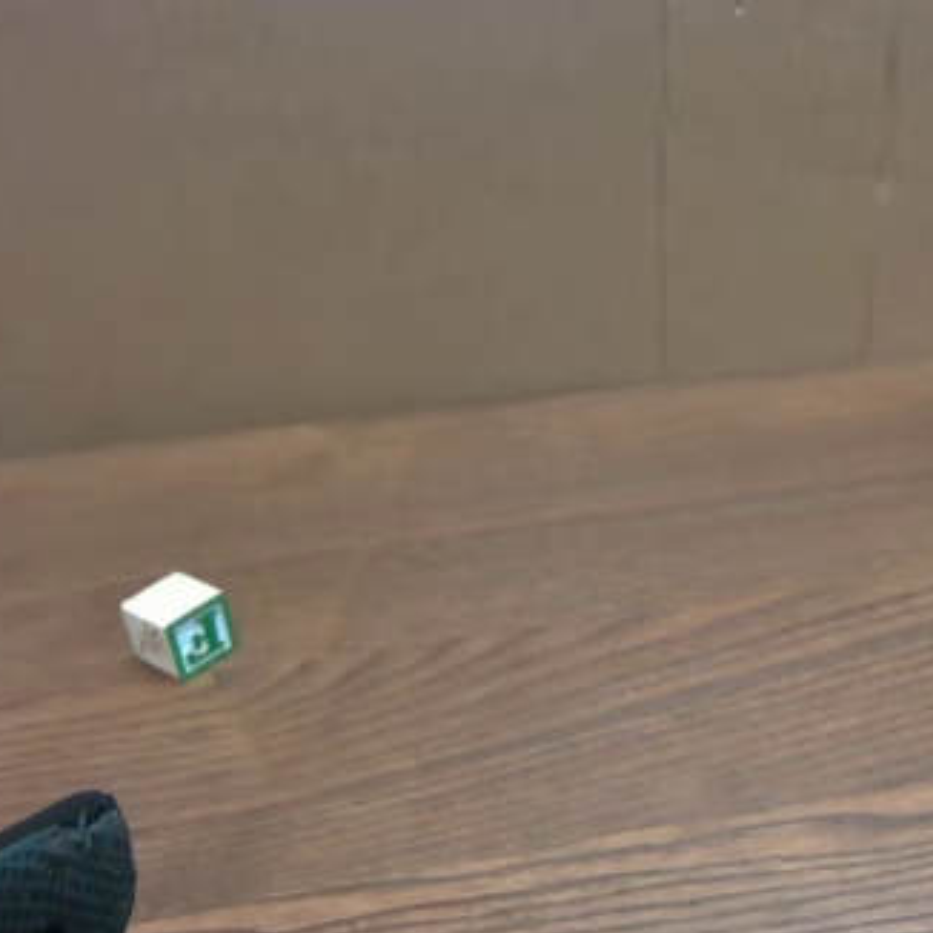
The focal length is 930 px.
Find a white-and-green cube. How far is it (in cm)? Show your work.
Pixel: (176, 622)
Opposite edges: (132, 650), (227, 603)
Apparent span = √((227 - 132)² + (650 - 603)²) = 106 px
Real span ≈ 4.2 cm
Depth = focal length × real span / apparent span = 930 × 4.2 / 106 = 36.8 cm
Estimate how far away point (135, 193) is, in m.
0.535
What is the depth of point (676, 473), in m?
0.518
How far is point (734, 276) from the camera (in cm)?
60.9
